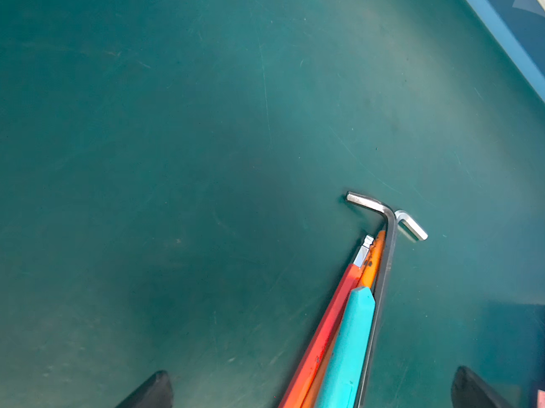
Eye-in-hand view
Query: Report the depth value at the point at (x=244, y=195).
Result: 186 mm
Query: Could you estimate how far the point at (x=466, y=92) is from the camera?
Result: 306 mm
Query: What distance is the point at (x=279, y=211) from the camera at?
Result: 191 mm
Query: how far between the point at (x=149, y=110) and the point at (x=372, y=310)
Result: 182 mm
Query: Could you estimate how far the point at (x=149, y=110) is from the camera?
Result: 179 mm
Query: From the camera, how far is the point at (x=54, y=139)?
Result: 160 mm
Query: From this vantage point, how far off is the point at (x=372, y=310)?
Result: 179 mm
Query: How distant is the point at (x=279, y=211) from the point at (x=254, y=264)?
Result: 37 mm
